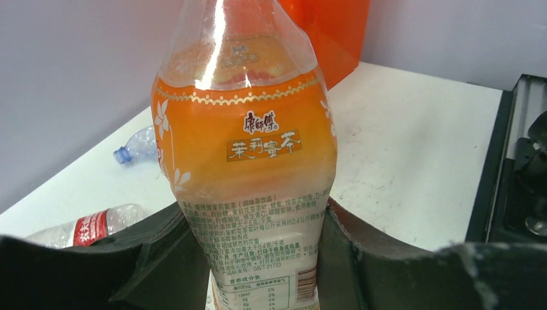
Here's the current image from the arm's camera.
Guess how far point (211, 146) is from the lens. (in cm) It's 8.5 cm away.
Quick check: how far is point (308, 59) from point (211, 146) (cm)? That's roughly 4.3 cm.
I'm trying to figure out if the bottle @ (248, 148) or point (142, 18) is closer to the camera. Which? The bottle @ (248, 148) sits closer.
